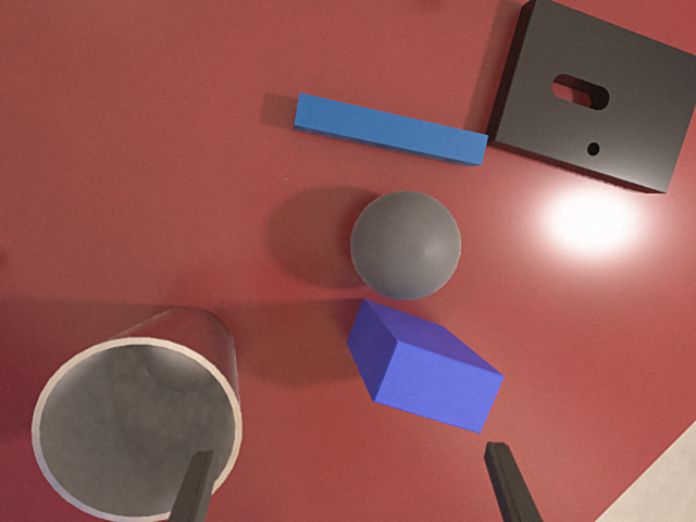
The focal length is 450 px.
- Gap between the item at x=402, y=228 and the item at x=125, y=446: 86mm
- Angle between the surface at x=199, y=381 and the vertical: 90 degrees
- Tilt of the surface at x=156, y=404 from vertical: 7 degrees
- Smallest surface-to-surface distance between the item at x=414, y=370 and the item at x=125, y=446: 64mm
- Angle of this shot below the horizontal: 78 degrees
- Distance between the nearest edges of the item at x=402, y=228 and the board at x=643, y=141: 59mm
